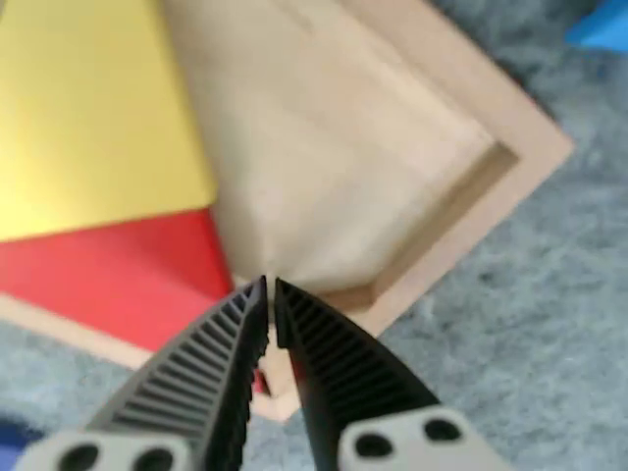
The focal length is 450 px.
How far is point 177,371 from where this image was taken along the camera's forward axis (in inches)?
3.50

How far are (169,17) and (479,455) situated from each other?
0.089 m

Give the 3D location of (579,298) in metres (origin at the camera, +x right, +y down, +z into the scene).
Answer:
(0.082, 0.020, 0.134)

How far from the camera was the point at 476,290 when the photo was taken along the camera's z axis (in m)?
0.129

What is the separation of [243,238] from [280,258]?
12 millimetres

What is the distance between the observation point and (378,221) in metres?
0.112

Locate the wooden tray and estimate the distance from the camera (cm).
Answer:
(461, 196), 10.8 cm

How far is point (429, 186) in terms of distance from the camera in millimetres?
106

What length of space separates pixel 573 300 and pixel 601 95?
67mm

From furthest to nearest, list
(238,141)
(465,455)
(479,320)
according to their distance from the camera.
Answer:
(479,320) > (238,141) > (465,455)

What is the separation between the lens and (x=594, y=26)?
8.0 cm

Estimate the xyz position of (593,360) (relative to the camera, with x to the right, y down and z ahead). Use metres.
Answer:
(0.101, 0.045, 0.156)

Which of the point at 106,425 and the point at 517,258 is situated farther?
the point at 517,258

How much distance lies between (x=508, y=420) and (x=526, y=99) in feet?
0.462

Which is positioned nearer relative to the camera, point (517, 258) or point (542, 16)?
point (542, 16)

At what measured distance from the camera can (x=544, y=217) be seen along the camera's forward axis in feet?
0.369

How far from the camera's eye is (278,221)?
11.0cm

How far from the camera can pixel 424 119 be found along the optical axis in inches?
3.76
